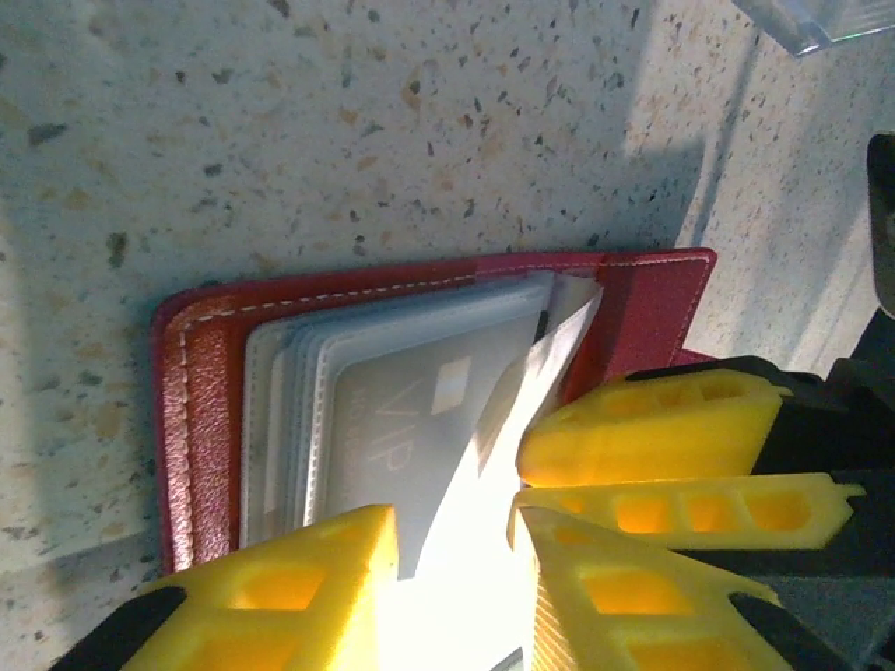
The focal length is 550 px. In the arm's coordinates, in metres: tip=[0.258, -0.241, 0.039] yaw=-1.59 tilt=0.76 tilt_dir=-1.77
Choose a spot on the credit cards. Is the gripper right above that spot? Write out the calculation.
Credit cards: at (400, 420)
Going straight down, the gripper lands at: (395, 479)
Offset right in the image ≈ 0.002 m
Offset up in the image ≈ 0.014 m
Image right, in the arm's axes = (cos(yaw), sin(yaw)) = (cos(-1.59), sin(-1.59)) = (-0.019, -1.000)
Image up, in the arm's axes = (-sin(yaw), cos(yaw)) = (1.000, -0.019)
Move = offset right × image right + offset up × image up = 0.002 × (-0.019, -1.000) + 0.014 × (1.000, -0.019) = (0.014, -0.002) m
Goal = tip + move = (0.258, -0.241) + (0.014, -0.002) = (0.272, -0.243) m
Length of the move = √(0.014² + (-0.002)²) = 0.014 m
Lined up (within 0.02 m)? 0.014 < 0.02, so yes
